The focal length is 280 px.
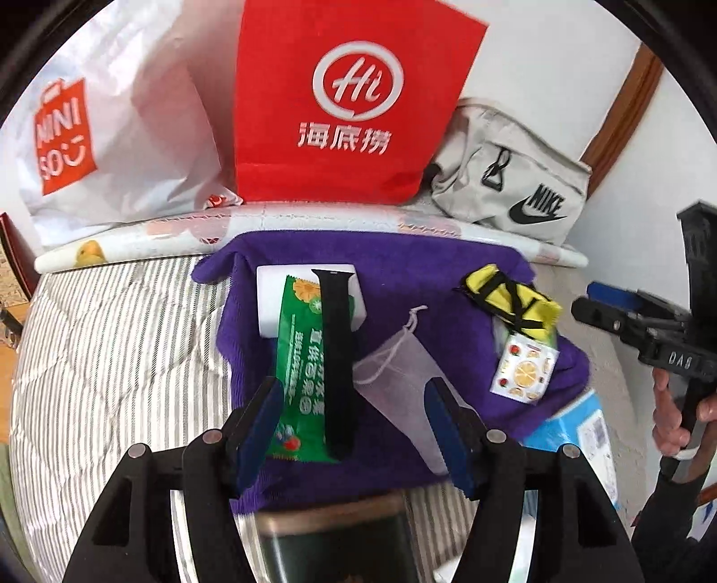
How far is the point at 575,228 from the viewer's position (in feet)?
1.699

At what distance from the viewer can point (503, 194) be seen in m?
0.306

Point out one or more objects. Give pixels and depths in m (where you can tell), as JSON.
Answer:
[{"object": "black strap", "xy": [339, 359], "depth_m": 0.183}, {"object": "grey drawstring pouch", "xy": [395, 363], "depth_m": 0.207}, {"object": "white shopping bag", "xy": [121, 117]}, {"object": "green snack packet", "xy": [298, 354], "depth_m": 0.178}, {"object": "white block", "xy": [269, 305], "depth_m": 0.184}, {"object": "blue-and-white box", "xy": [583, 426]}]

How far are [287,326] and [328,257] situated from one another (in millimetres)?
88

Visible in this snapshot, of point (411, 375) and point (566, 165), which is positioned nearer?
point (411, 375)

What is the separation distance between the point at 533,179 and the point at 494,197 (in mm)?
76

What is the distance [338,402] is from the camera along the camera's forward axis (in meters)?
0.176

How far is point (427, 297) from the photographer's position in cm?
26.9

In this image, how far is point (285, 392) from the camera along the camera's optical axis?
17.0 cm

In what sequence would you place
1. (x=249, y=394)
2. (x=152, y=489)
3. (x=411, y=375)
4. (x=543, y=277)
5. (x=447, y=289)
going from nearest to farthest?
(x=152, y=489) → (x=249, y=394) → (x=411, y=375) → (x=447, y=289) → (x=543, y=277)

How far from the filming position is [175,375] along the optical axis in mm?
176

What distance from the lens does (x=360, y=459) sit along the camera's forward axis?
0.174 metres

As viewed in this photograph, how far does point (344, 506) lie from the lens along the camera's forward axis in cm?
11.1

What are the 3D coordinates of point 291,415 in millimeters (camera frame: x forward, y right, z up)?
(169, -41, -69)

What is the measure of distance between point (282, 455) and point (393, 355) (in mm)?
112

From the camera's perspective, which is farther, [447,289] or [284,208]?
[447,289]

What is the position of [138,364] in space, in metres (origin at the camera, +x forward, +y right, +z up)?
(0.169, -0.173, -0.043)

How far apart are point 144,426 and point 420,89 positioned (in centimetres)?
38.0
